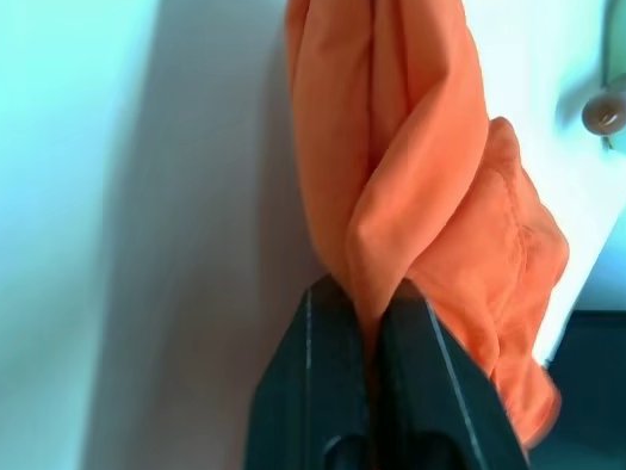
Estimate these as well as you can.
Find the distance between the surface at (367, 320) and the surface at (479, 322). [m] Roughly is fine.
0.05 m
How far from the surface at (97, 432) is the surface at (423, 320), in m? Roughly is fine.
0.06 m
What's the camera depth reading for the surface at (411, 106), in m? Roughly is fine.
0.08 m
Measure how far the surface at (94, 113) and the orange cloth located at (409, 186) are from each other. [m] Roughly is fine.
0.06 m
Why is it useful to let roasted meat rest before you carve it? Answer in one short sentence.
Resting helps the meat keep more of its juices when it is cut.
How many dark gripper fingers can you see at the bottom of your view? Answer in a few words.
Two gripper fingers
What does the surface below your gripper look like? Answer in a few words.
A smooth, pale surface
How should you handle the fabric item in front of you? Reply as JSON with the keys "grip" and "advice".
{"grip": "gentle but firm pinch", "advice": "Keep hold of the gathered fabric, lift it slowly so it doesn't snag, and lower it before opening the jaws."}
